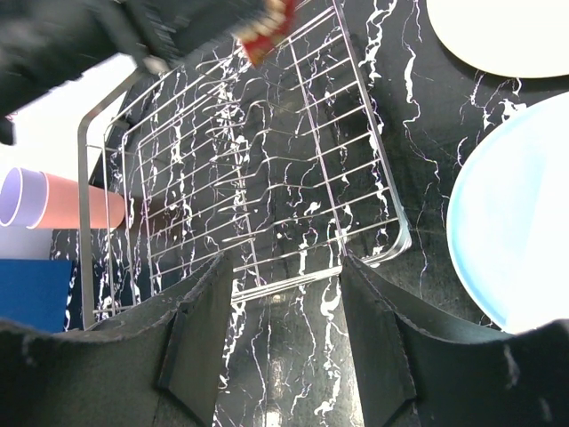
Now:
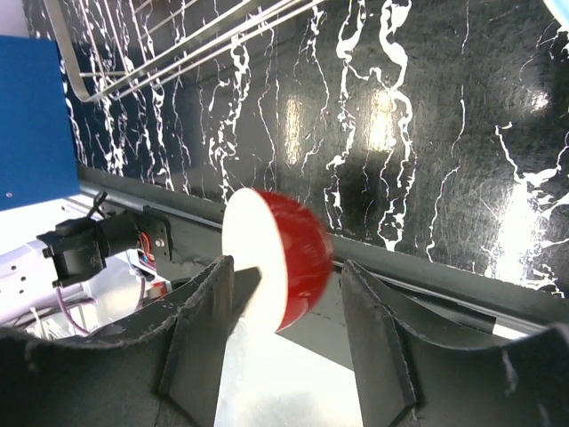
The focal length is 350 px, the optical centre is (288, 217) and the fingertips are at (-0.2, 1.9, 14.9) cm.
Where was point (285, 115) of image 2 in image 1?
[276, 356]
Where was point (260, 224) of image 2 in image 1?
out of view
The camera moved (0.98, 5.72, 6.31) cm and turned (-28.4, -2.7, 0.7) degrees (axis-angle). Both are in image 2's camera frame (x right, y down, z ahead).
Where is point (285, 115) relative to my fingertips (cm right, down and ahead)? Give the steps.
Match in image 1: (276, 356)
Lens distortion: small
With the camera's turn undone = (276, 356) rotated by (28.4, 2.7, -0.7) degrees = (294, 176)
Shift in y = 176 - 115 = 61 px
Pixels from centre = 176 - 217 = -41 px
Depth = (focal length · move down - pixels from centre · move ahead) / shift = (350 · 5.72 - (-41) · 6.31) / 61 = (2002 - (-258.71)) / 61 = 2260.71 / 61 = 37.1 cm
Right of the camera ≈ -0.2 cm
Down from the camera ≈ -10.9 cm
From the fingertips = (right, down, depth) - fingertips = (-0.2, -10.9, 37.1) - (-0.2, 1.9, 14.9) = (0.0, -12.8, 22.2) cm
Between the fingers? no
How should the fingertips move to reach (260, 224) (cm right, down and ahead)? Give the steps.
Match in image 1: out of view, so can't triangulate
Depth ≈ 30.2 cm
Right of the camera = (x - centre x) · depth / focal length = (260 - 288) · 30.2 / 350 = -2.4 cm
Down from the camera = (y - centre y) · depth / focal length = (224 - 217) · 30.2 / 350 = 0.6 cm
From the fingertips = (right, down, depth) - fingertips = (-2.4, 0.6, 30.2) - (-0.2, 1.9, 14.9) = (-2.2, -1.3, 15.3) cm
Between the fingers? no
